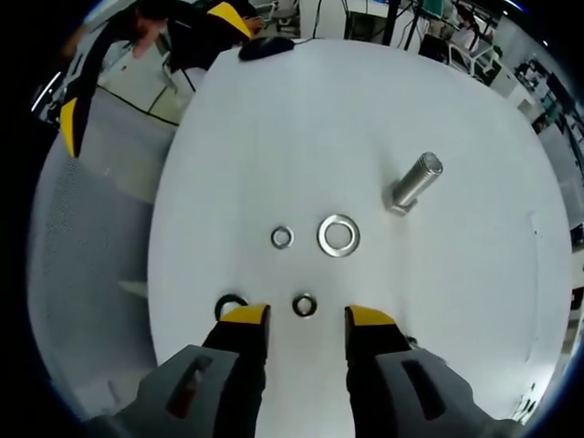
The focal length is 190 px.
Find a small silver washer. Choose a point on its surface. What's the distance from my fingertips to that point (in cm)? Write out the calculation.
Where the fingertips would meet: pixel (304, 311), depth ≈ 12.5 cm
Small silver washer: pixel (303, 305), depth ≈ 14.3 cm
Ahead = object depth − fingertip depth = 14.3 − 12.5 = 1.8 cm
Right of the fingertips ≈ 0.0 cm
Down from the fingertips ≈ 0.3 cm
Straight-line distance = √(ahead² + right² + down²) = √(1.8² + 0.0² + 0.3²) = 1.8 cm
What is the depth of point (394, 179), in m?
0.17
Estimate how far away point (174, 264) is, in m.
0.16
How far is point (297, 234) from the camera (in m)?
0.16
